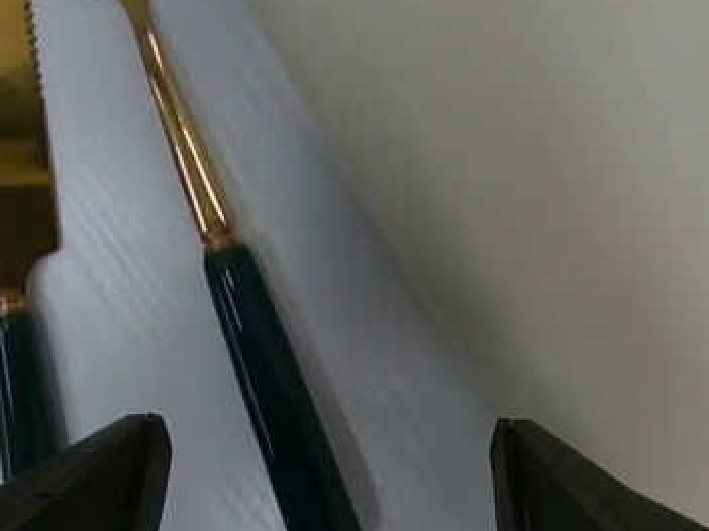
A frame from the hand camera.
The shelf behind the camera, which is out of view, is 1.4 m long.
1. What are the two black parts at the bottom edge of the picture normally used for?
They look like gripper fingers, which are used for grasping and holding things.
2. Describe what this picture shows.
A close-up view from above shows utensils with dark green handles and gold-coloured metal lying on a pale grey surface, with two dark gripper fingers at the bottom of the frame.
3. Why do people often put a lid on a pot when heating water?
A lid keeps the heat in, so the water boils sooner.
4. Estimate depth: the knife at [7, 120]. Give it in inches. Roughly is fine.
7 inches
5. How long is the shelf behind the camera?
The shelf is 1.4 m long.
